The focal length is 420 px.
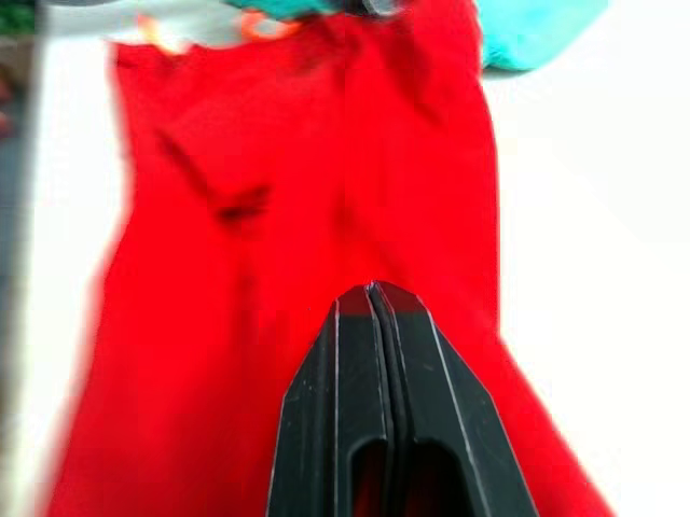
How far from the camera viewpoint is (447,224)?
15.2cm

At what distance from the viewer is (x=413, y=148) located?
0.18m

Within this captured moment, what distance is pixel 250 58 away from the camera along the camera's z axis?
235 millimetres

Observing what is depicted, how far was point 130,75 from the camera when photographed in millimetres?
228

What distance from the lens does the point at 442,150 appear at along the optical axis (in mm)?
178

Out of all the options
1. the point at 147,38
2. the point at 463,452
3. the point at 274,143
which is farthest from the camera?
the point at 147,38

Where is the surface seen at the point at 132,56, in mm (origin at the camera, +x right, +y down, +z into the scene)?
(-121, -112, 235)

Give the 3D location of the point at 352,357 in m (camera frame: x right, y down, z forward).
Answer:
(0.001, 0.016, 0.066)

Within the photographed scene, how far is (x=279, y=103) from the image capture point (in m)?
0.20

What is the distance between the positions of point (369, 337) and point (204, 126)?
6.24 inches

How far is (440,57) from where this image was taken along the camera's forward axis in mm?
198

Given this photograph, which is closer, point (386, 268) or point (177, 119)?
point (386, 268)

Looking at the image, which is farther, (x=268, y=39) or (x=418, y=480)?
(x=268, y=39)

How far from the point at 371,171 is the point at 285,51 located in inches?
4.56

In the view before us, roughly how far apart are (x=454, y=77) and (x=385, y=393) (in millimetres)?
172

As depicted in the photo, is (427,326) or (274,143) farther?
(274,143)

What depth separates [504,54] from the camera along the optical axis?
243 millimetres

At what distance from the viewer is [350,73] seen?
21.5 cm

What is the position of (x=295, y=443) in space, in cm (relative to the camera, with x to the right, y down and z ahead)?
(-0.7, 2.6, 5.7)

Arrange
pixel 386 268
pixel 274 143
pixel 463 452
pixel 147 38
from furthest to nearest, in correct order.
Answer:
pixel 147 38 → pixel 274 143 → pixel 386 268 → pixel 463 452

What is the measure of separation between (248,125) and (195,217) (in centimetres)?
5.4

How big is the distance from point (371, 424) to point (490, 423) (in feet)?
0.06

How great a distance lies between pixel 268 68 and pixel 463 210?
0.14 m
